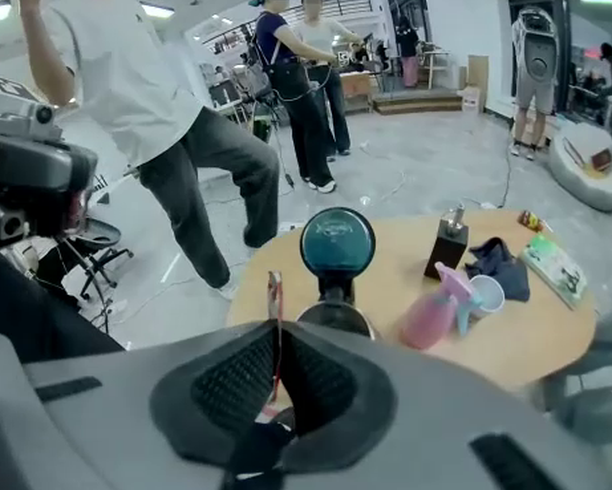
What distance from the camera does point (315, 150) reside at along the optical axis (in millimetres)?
1395

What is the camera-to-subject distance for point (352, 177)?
1.694m

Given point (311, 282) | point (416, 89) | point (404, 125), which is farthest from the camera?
point (416, 89)

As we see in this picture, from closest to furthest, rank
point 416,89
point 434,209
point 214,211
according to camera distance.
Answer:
1. point 434,209
2. point 214,211
3. point 416,89

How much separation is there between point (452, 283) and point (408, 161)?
1.821m

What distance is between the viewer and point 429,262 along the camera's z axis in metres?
0.409

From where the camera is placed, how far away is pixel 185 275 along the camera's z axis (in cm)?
136.9

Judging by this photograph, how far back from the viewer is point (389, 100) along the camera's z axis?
254.6 cm

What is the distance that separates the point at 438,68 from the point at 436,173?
9.467 ft

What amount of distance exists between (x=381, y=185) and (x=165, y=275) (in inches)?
75.08

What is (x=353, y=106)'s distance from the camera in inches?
114.64

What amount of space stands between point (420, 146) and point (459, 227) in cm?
199.5

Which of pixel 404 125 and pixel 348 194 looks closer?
pixel 348 194

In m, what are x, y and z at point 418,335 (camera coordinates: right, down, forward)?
(0.201, 0.162, 0.325)

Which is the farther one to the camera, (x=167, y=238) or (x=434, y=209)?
(x=167, y=238)

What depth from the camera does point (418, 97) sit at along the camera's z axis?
243.2cm

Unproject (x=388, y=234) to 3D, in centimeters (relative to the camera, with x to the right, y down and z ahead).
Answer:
(23.4, -2.8, 55.4)

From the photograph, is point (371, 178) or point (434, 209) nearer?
point (434, 209)

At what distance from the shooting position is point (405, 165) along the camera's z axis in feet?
5.402

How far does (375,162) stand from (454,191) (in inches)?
30.57

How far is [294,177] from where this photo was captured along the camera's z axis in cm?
194.3

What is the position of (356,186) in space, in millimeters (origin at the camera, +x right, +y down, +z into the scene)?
(421, -475, 1592)

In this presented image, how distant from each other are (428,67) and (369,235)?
446.7cm
